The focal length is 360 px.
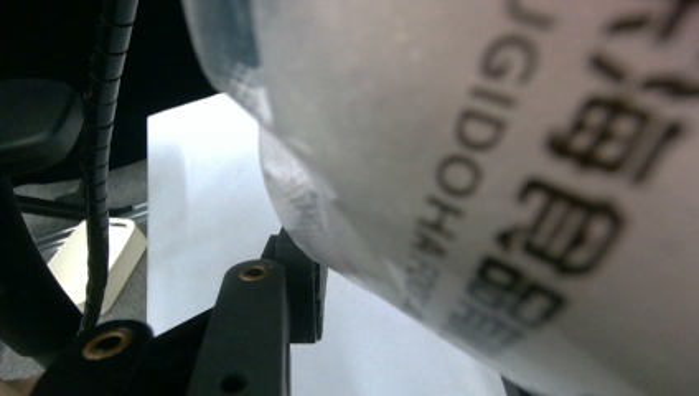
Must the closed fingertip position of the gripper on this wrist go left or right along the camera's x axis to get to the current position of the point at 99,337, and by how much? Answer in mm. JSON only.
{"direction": "left", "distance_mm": 54}

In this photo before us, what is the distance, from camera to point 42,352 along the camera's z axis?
32.3 cm

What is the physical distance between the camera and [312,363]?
0.18 meters

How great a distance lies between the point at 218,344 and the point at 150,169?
286 mm

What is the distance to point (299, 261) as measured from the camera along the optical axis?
0.09m

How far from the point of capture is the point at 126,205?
4.014 ft

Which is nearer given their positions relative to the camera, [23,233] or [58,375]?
[58,375]

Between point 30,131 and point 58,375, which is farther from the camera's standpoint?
point 30,131

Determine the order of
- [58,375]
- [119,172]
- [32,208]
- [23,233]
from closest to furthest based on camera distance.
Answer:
[58,375] → [23,233] → [32,208] → [119,172]

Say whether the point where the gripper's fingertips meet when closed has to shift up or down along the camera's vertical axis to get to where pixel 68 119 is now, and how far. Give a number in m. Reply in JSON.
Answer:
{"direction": "up", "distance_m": 0.057}

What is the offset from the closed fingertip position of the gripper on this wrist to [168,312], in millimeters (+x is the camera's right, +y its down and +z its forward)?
(-117, 63, 102)

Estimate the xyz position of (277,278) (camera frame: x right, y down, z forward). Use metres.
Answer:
(-0.016, 0.018, 0.082)

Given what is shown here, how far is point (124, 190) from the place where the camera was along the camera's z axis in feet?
4.10

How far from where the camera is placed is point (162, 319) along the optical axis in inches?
8.34

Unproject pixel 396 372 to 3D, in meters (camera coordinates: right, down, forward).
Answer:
(0.023, 0.085, 0.173)

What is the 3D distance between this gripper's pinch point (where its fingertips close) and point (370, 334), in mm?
99

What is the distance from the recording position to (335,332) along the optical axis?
191mm

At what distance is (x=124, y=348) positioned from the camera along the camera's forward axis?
6.3 centimetres

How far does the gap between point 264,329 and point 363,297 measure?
0.461ft

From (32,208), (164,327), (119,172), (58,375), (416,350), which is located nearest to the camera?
(58,375)

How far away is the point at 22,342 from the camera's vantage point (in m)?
0.31

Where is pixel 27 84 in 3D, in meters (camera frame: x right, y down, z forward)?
(-0.220, -0.077, 0.243)

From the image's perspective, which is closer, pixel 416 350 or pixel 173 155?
pixel 416 350

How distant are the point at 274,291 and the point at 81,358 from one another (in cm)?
3.5

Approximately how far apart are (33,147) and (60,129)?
20 mm

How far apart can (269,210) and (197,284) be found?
0.07 metres
